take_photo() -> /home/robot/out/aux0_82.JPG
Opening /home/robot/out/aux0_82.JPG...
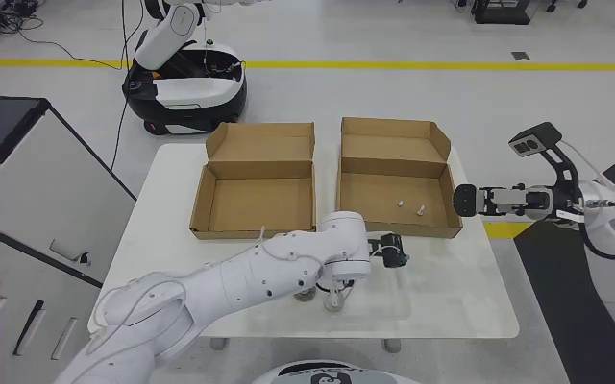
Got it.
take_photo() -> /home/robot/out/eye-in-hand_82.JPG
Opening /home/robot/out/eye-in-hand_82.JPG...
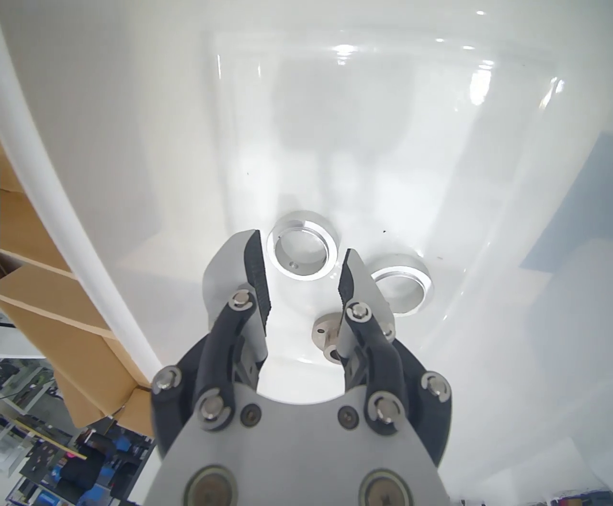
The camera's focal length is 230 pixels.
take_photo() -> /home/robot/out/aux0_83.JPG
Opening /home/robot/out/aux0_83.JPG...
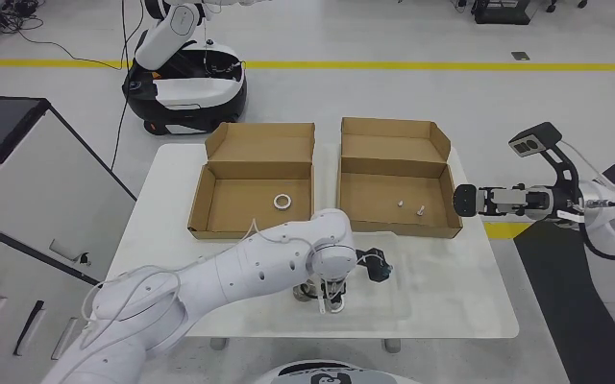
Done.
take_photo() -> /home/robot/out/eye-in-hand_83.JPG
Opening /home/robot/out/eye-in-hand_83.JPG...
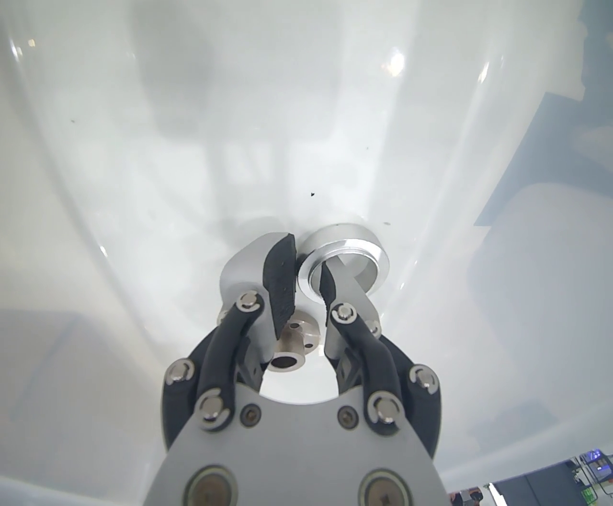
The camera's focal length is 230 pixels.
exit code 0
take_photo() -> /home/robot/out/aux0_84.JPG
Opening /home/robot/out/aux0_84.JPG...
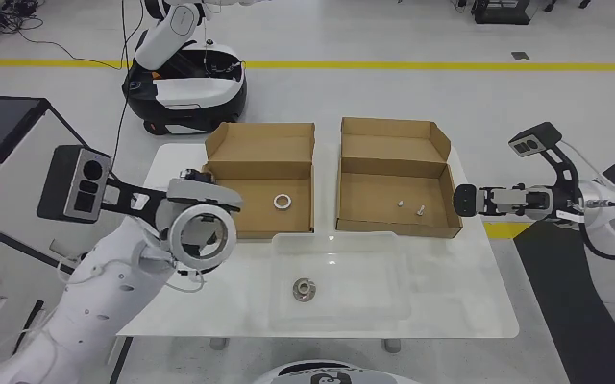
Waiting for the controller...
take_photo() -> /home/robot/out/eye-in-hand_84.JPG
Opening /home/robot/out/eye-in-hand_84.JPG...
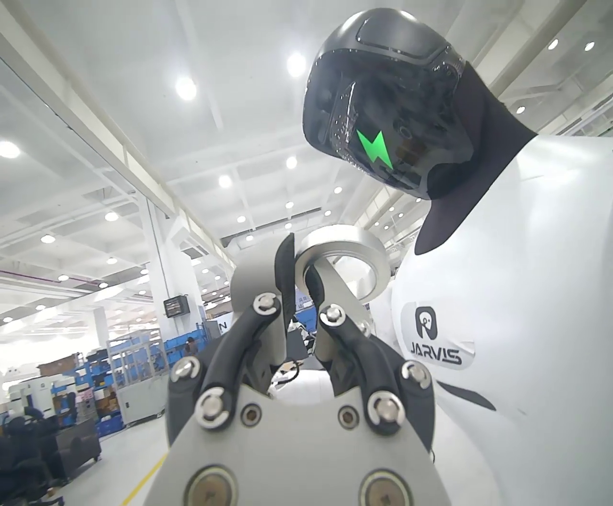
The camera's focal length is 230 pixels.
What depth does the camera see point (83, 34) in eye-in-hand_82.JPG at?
11.7 cm from the camera.
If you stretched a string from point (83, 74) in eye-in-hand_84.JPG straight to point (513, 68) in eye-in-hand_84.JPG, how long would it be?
Best guess: 793.7 cm.
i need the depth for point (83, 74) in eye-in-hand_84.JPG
Its depth is about 301.7 cm.
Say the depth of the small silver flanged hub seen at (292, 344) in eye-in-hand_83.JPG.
Its depth is about 14.9 cm.
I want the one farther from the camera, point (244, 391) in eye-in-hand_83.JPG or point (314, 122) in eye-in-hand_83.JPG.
Probably point (314, 122) in eye-in-hand_83.JPG.
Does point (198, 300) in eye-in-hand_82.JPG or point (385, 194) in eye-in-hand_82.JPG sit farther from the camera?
Point (198, 300) in eye-in-hand_82.JPG lies farther out.
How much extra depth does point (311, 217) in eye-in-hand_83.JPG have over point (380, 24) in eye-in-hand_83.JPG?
Around 4.2 cm deeper.
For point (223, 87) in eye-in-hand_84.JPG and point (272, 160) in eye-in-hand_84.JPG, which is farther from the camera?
The farther one is point (272, 160) in eye-in-hand_84.JPG.
